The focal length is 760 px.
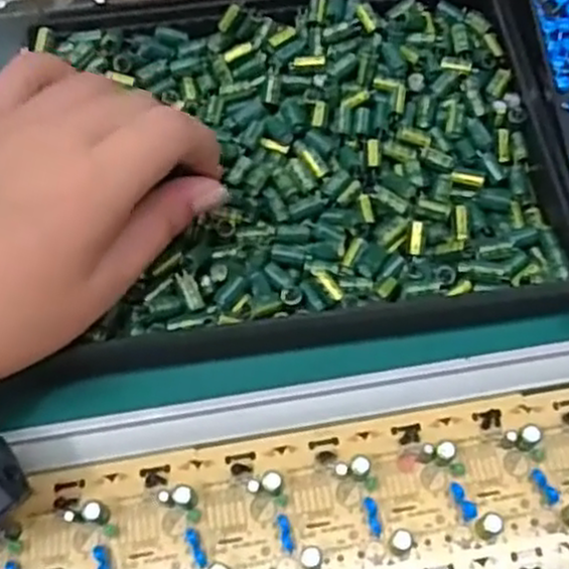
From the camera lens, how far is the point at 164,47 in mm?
360

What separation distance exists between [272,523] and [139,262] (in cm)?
11.7

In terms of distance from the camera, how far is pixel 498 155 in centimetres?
33.8

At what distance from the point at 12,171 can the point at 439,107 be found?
0.629ft

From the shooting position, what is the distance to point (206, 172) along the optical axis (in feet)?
0.920

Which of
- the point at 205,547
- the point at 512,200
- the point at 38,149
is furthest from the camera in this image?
the point at 512,200

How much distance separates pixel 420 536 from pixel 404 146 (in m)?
0.165

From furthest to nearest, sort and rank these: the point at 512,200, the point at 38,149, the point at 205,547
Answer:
the point at 512,200
the point at 205,547
the point at 38,149

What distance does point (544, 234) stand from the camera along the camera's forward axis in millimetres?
320

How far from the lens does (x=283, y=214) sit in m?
0.327

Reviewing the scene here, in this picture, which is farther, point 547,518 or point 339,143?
point 339,143

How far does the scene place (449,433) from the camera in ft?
1.043

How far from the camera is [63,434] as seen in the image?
0.314 m

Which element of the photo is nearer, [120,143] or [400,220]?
[120,143]

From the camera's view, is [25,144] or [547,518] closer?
[25,144]

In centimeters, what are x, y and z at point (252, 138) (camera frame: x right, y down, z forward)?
(-1.5, -6.7, 34.6)

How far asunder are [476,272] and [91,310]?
151 millimetres

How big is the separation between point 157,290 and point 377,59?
0.484 ft

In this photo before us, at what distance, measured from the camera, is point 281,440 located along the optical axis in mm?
321

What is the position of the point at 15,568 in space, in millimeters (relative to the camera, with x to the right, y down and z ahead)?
(-103, 109, 299)

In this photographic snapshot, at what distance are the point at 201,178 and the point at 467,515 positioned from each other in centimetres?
16.7

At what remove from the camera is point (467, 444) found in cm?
31.6

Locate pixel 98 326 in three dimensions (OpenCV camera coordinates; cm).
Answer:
(-7.2, 1.6, 29.8)
